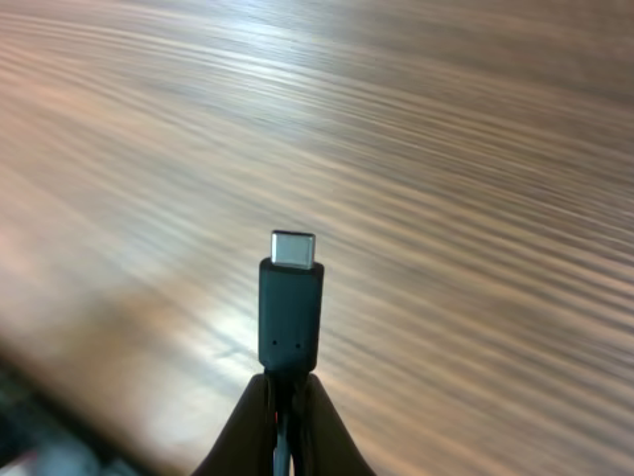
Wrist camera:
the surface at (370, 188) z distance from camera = 0.175 metres
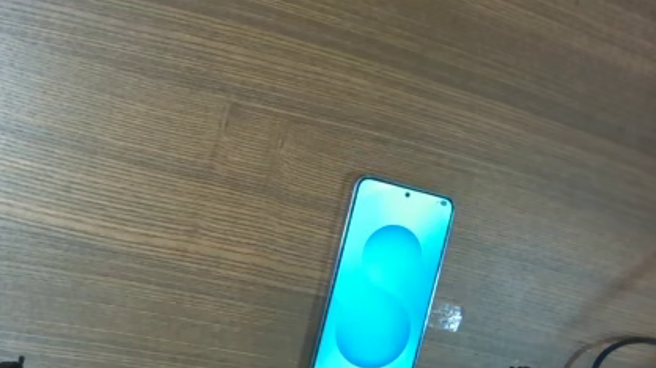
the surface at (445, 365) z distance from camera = 0.354 metres
